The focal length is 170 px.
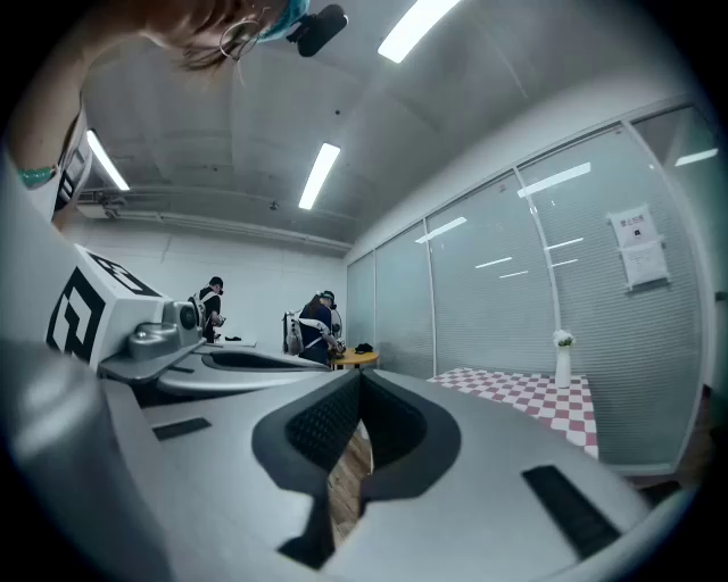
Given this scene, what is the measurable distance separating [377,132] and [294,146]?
129.0 cm

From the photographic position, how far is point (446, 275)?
1.623m

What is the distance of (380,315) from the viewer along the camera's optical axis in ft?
8.205

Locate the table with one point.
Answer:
(535, 389)

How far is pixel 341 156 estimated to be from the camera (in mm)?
2326

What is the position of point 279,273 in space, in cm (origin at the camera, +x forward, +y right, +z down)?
(317.0, -170.3, -24.2)

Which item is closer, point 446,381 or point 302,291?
point 446,381

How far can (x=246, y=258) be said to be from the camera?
292.5 centimetres

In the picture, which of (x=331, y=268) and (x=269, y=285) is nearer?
(x=269, y=285)

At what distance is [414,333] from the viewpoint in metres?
1.891

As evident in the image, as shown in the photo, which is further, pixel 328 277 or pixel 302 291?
pixel 328 277

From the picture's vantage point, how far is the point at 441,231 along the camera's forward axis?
170.9 centimetres

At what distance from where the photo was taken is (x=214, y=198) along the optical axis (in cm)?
265.2

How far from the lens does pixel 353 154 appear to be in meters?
2.291

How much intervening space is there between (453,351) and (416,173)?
2.251 m

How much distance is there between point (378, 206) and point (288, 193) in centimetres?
186.6

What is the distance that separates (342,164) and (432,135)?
1457 millimetres

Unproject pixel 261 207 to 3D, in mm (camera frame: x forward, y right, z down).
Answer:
(3103, -2201, -1650)
